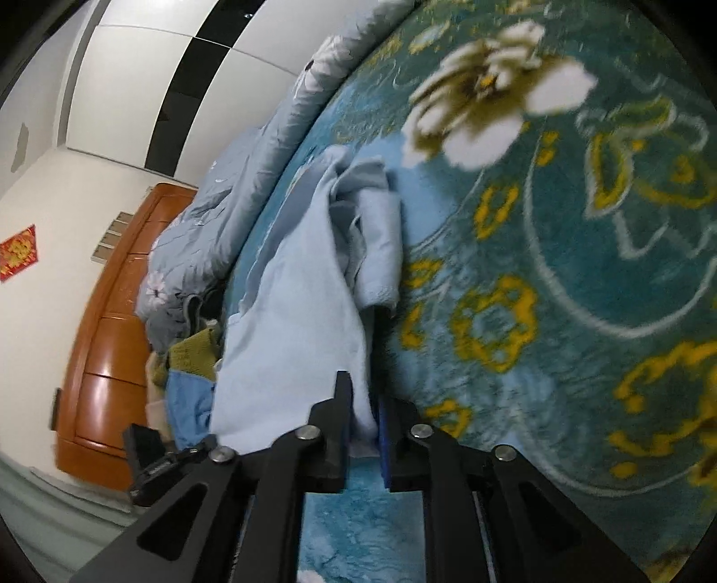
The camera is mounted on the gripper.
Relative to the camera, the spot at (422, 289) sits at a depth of 13.0 centimetres.
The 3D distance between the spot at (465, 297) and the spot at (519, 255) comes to 2.9 centimetres.
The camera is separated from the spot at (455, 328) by 11.0 centimetres.
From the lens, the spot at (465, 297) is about 11.0 centimetres away.
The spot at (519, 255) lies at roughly 9.2 centimetres from the camera.
